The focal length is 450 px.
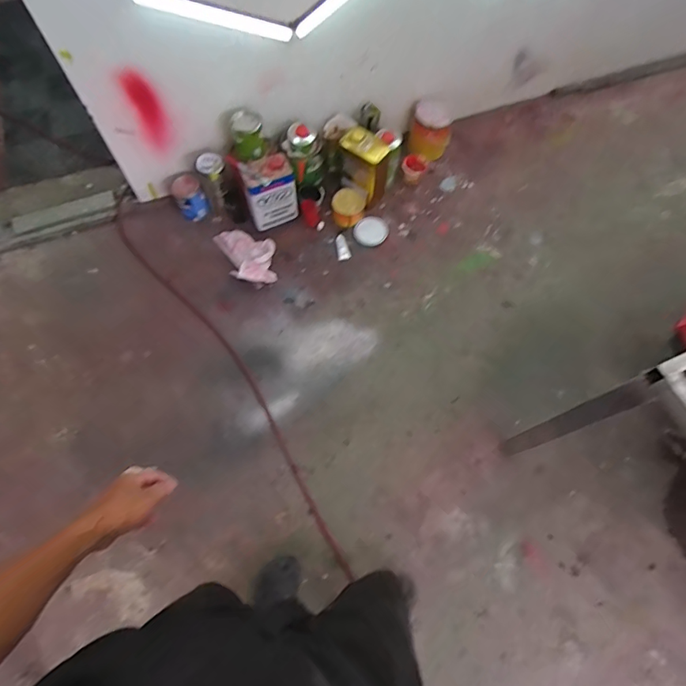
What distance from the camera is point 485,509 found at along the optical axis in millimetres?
1362

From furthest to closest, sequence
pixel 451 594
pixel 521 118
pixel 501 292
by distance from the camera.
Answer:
pixel 521 118, pixel 501 292, pixel 451 594

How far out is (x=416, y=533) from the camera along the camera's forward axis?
4.303 feet

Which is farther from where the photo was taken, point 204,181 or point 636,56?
point 636,56

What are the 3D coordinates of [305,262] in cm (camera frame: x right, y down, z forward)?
(-13.9, -30.1, 167.2)

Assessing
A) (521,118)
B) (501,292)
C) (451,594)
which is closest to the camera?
(451,594)

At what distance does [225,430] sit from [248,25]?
1.199 metres

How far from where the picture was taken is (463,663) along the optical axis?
1.211 metres

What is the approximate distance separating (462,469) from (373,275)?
0.747 m

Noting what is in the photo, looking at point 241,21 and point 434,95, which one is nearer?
point 241,21

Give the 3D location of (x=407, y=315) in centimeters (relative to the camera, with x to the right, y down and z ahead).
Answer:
(23.3, -10.0, 160.7)

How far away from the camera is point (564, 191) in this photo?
71.97 inches

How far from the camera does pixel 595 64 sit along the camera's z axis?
202.4 cm

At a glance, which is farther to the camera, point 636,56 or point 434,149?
point 636,56

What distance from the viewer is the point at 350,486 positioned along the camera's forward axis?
1.366 metres

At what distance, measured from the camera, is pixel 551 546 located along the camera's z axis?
131.9 cm

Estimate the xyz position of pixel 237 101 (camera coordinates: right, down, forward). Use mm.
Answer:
(-364, -830, 1539)

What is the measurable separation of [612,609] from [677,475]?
0.460 meters

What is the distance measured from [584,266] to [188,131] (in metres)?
1.538

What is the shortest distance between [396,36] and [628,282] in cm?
120.0

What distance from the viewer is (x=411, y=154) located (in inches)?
71.15

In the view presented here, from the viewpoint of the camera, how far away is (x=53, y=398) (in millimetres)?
1500

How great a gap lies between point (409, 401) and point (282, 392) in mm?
424
